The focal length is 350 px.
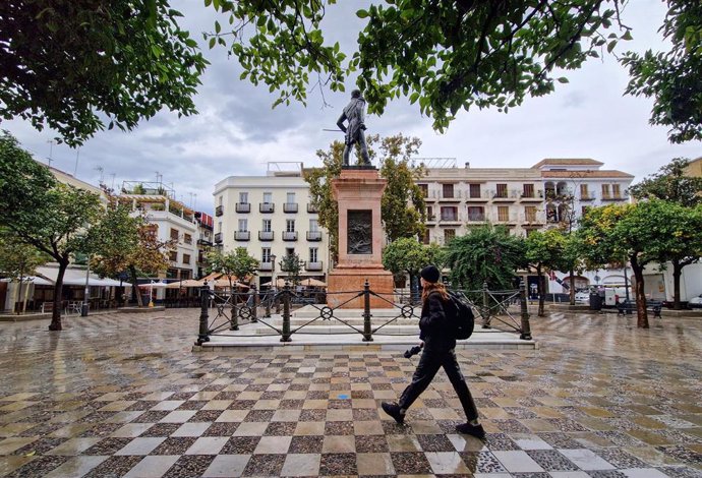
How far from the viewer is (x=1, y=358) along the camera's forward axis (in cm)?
773

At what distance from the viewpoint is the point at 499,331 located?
9.53 metres

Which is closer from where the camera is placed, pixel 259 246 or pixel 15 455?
pixel 15 455

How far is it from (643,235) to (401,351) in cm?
1089

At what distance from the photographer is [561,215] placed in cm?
4000

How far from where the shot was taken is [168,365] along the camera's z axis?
664 centimetres

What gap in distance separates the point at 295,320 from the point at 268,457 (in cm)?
723

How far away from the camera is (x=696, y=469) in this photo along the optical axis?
2.86 meters

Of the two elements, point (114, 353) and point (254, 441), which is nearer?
point (254, 441)

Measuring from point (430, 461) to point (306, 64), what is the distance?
4.73 meters

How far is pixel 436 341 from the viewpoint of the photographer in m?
3.62

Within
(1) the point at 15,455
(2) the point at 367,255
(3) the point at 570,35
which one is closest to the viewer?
(1) the point at 15,455

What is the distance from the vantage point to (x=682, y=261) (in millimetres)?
20125

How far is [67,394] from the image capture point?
489 cm

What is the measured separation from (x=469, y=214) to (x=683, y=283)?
20.3 meters

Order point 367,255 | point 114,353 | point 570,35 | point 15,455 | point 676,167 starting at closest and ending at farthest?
point 15,455 < point 570,35 < point 114,353 < point 367,255 < point 676,167

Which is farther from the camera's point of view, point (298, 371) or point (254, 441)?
point (298, 371)

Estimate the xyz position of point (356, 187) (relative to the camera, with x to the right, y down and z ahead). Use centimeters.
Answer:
(18, -168, 1156)

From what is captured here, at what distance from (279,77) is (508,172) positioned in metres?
41.0

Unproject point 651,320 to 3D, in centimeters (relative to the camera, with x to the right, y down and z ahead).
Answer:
(1338, 365, 1570)

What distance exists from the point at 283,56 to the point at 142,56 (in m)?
1.83

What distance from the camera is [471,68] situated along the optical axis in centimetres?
391

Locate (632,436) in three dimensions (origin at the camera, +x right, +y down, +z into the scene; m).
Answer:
(2.76, 1.94, 3.46)
